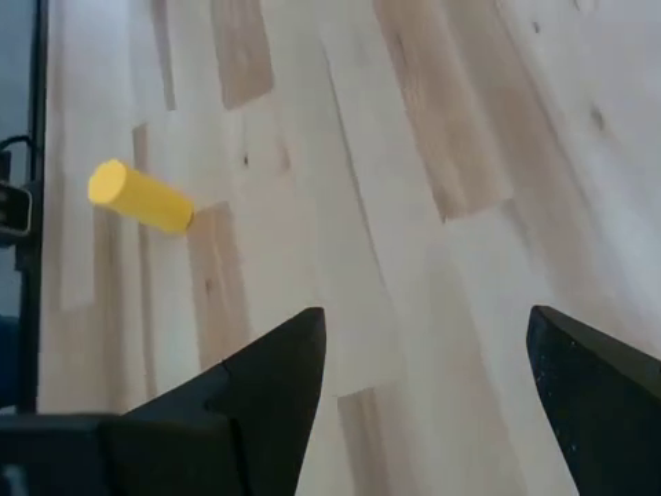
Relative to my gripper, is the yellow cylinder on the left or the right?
left

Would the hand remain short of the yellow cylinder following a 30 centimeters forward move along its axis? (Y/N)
N.

